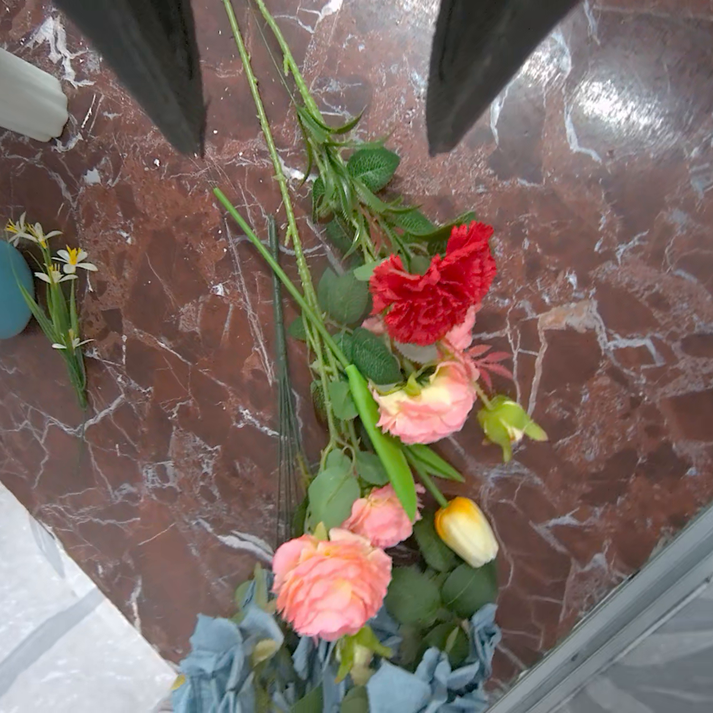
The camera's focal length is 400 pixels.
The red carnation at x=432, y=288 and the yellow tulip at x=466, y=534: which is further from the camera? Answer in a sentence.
Between the yellow tulip at x=466, y=534 and the red carnation at x=432, y=288, the one that lies farther from the camera is the yellow tulip.
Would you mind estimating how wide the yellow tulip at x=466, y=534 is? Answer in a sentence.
The yellow tulip at x=466, y=534 is approximately 3.3 cm in width.
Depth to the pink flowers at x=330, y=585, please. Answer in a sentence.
The distance between the camera and the pink flowers at x=330, y=585 comes out to 23.3 cm.
